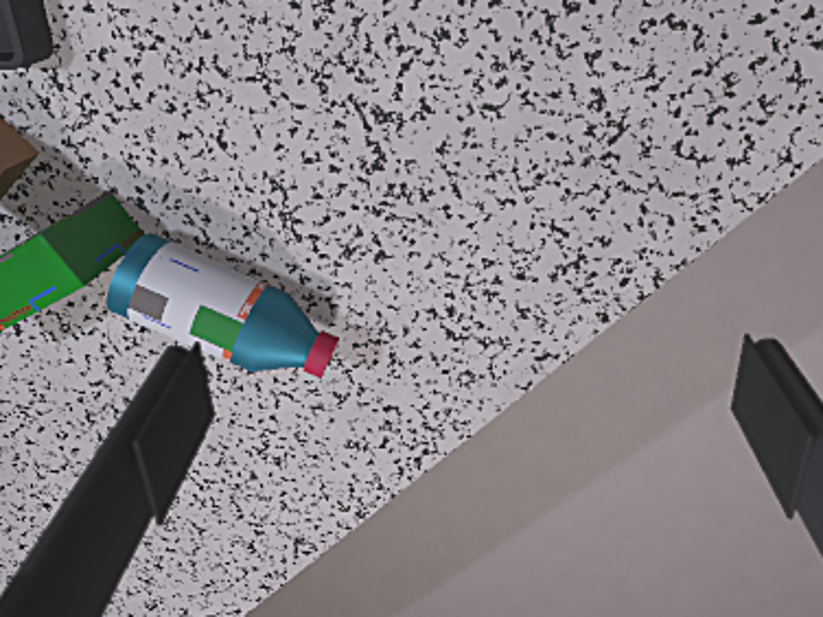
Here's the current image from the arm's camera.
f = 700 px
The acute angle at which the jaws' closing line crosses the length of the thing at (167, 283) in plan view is 24 deg.
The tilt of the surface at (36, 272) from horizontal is 0 deg.
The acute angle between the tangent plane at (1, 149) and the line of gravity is 0 deg.
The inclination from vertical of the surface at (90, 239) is 0 deg.
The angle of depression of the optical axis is 56 deg.
